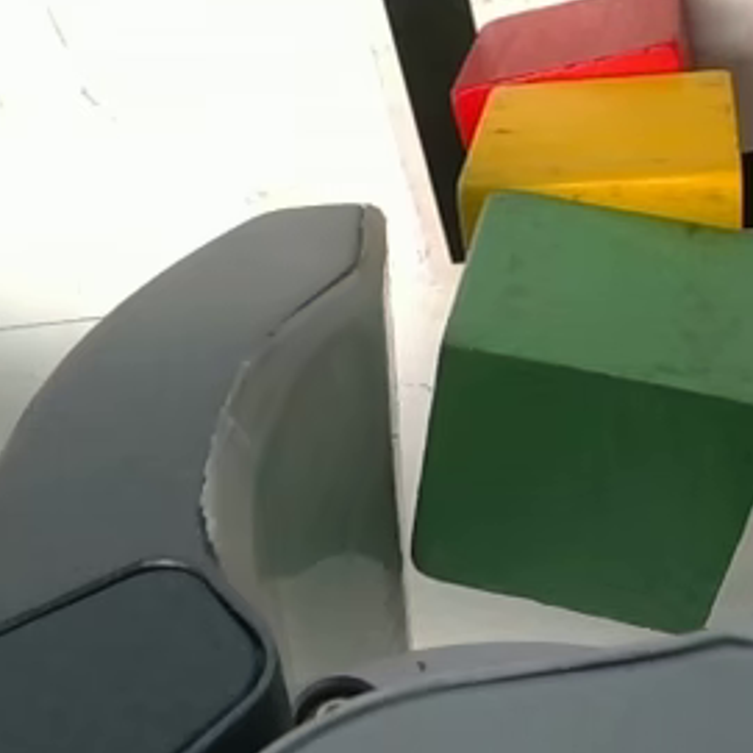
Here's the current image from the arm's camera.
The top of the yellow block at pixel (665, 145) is 81 mm above the tabletop.
